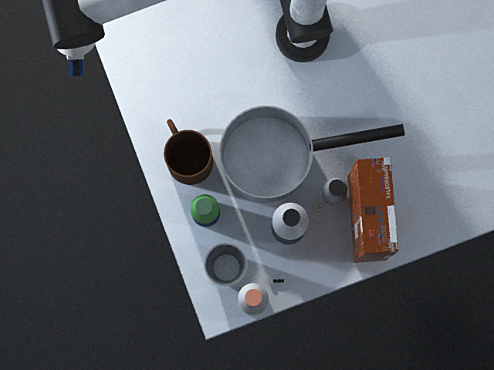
1. Quick one: depth of the bottle @ <289, 223>? Answer in feet. Digits only.
7.8
2. Checking: how far is the cup @ <225, 264> from my camera right now? Answer in feet. Digits only.
8.4
3. What is the distance between the camera and point <258, 368>? Answer in feet. Digits only.
11.2
4. Is the distance from the camera to point <397, 273> smaller than the distance from the camera to point <275, 284>? (yes/no)
No.
